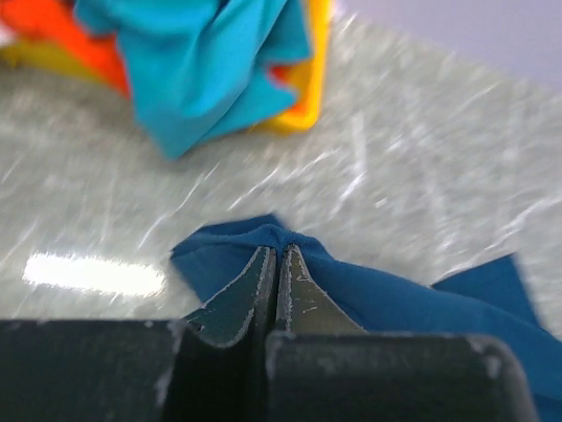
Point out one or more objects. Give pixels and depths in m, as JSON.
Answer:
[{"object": "orange shirt", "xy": [65, 44], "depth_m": 0.339}]

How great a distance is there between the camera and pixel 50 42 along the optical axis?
0.371m

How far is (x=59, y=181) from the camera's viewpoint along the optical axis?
0.412 m

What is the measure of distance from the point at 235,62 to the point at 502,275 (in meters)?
0.454

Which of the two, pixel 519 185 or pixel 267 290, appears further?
pixel 519 185

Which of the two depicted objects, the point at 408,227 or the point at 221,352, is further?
the point at 408,227

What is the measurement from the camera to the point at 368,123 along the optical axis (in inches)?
21.81

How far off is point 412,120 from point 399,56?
0.360 feet

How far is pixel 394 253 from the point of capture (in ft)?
1.668

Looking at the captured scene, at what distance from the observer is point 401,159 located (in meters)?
0.554

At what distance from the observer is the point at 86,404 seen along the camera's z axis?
0.101 feet

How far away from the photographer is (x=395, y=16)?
23.59 inches

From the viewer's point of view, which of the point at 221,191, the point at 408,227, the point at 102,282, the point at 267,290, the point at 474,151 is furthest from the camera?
the point at 474,151

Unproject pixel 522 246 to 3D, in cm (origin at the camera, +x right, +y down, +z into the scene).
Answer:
(35.3, 5.2, 58.0)

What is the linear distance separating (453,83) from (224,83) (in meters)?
0.431

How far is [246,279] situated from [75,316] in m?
0.340

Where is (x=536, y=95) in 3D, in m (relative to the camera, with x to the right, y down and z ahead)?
(0.447, -0.201, 0.688)

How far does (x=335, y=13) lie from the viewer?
1.929 ft
